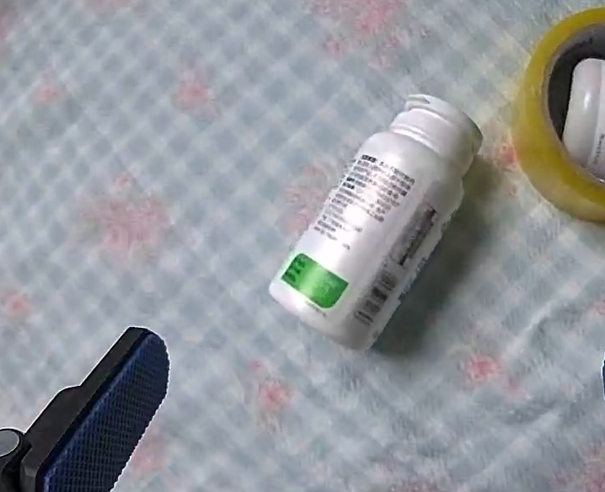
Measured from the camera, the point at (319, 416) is 24.5 centimeters away.
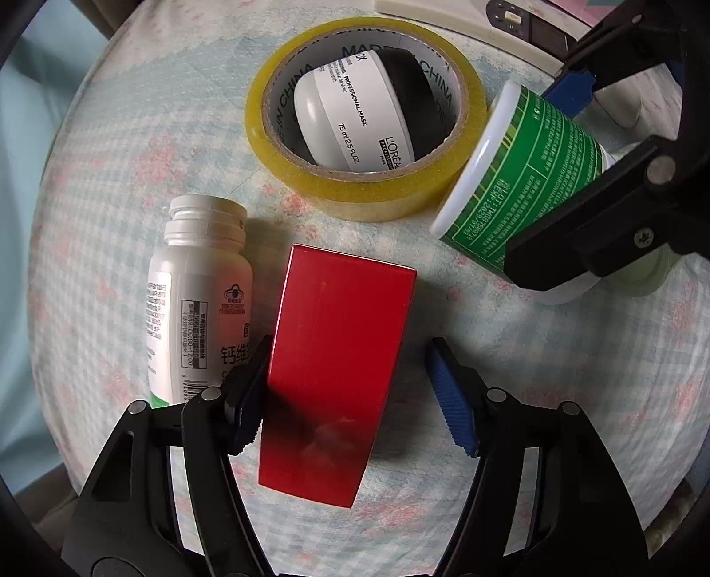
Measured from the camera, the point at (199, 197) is 9.4 centimeters away.
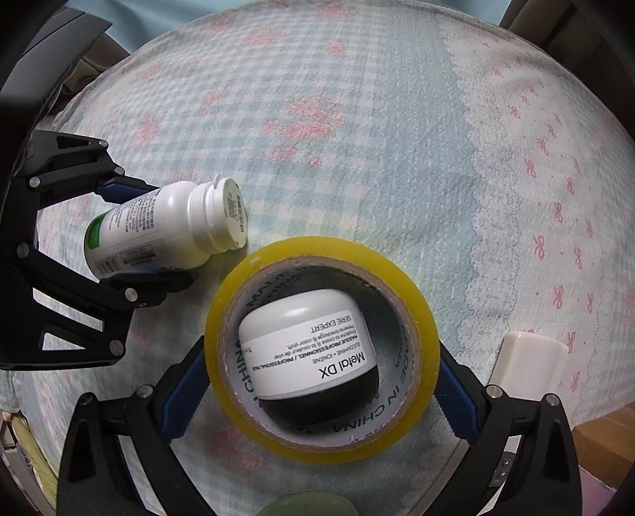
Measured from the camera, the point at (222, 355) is 8.6 centimeters away.
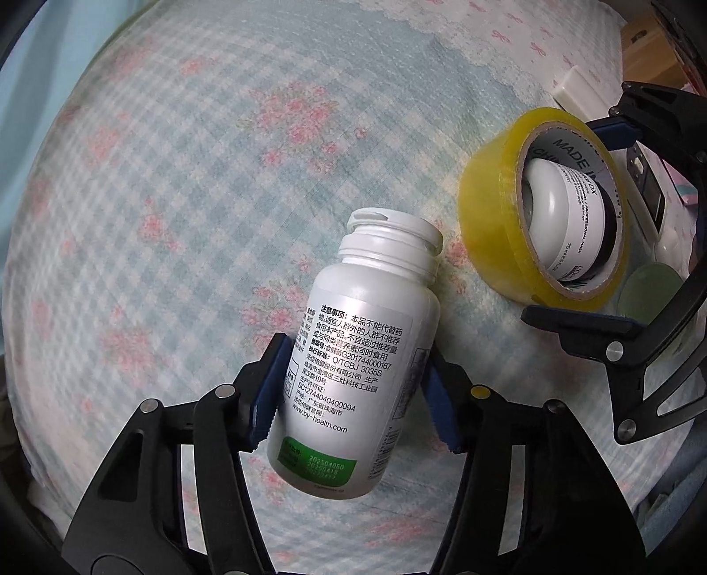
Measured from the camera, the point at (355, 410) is 7.4 centimeters away.
